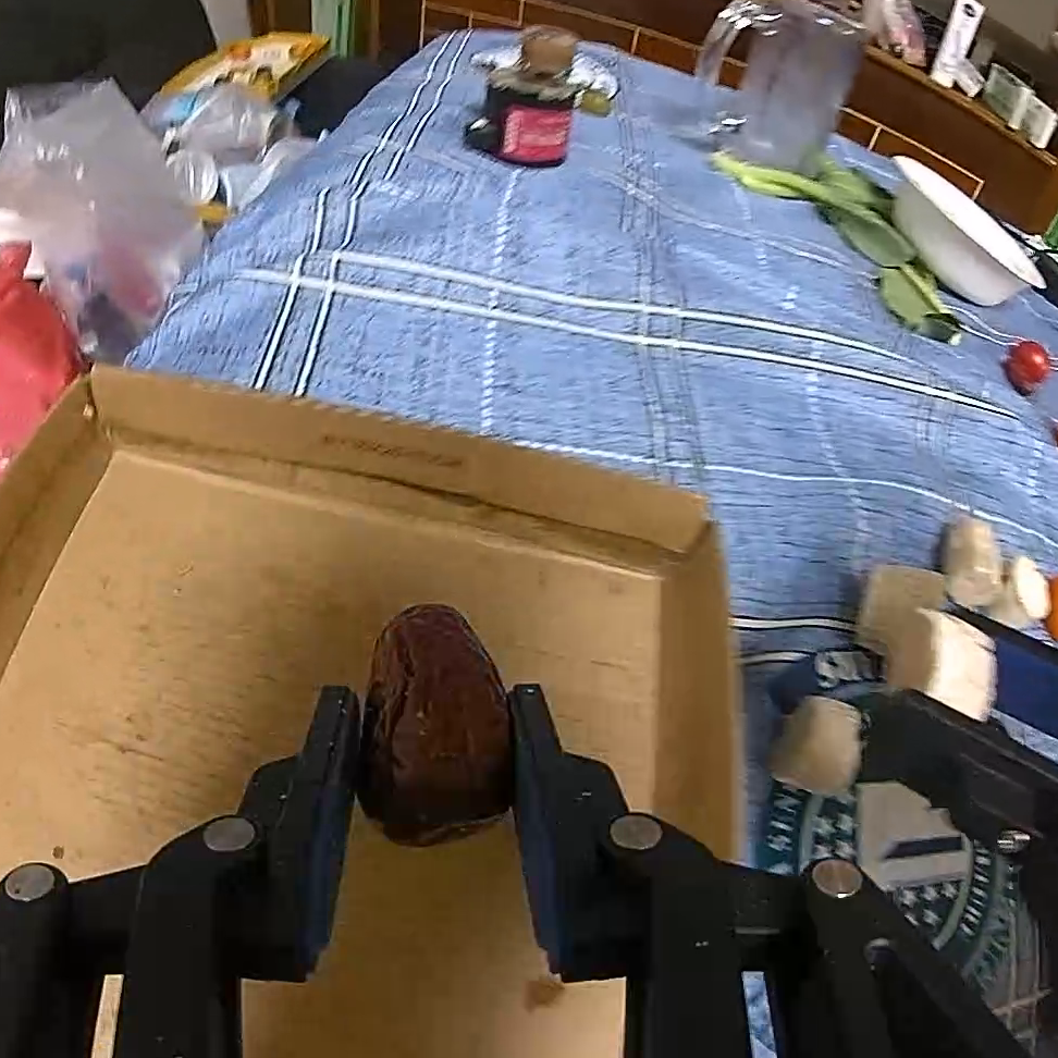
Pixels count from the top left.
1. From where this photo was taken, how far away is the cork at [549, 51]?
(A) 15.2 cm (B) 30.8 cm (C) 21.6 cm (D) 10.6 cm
B
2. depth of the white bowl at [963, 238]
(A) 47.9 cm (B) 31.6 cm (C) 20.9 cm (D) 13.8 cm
B
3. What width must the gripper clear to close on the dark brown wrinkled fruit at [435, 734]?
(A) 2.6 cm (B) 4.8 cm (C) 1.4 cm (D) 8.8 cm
A
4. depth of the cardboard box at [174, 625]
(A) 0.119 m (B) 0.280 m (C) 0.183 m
C
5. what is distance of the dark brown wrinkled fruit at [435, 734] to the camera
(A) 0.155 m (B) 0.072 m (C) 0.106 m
C
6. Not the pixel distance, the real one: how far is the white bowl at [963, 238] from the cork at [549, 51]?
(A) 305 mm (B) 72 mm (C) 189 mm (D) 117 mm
A
